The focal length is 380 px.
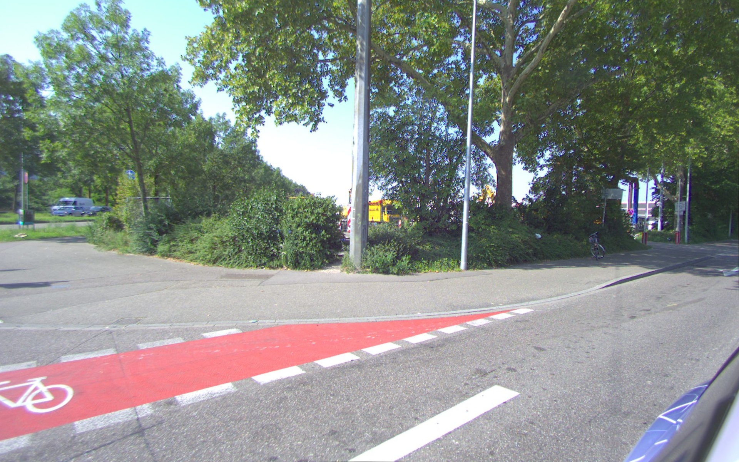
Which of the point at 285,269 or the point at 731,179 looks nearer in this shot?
the point at 285,269

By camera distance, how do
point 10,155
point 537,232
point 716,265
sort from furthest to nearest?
point 10,155 → point 716,265 → point 537,232

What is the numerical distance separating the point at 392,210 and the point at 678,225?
117 ft

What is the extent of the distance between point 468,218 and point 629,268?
5.32 m

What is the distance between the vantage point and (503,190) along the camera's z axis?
590 inches

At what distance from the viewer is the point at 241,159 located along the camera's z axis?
3812 centimetres

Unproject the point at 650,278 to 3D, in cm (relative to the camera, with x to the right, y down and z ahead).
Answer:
(858, 149, 1147)

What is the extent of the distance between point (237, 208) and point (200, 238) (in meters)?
1.48

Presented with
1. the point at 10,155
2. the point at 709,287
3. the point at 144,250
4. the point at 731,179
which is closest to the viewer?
the point at 709,287

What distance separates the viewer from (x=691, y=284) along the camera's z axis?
10.2m

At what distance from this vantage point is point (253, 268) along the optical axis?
10239 millimetres

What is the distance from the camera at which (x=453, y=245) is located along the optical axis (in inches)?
492

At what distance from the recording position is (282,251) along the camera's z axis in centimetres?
1048

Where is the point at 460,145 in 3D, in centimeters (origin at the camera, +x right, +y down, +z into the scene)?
(330, -267, 1310)

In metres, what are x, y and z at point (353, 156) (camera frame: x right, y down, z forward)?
(-0.29, -1.83, 10.40)

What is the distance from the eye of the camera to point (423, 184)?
12.8m

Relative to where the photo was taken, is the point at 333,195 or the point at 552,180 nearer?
the point at 333,195

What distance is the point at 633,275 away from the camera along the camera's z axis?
11.3m

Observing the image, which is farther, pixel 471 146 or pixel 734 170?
pixel 734 170

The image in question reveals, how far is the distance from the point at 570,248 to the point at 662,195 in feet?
100

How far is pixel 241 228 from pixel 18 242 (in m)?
13.5

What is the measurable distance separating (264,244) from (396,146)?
16.2 feet

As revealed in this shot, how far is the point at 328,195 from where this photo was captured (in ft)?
38.3
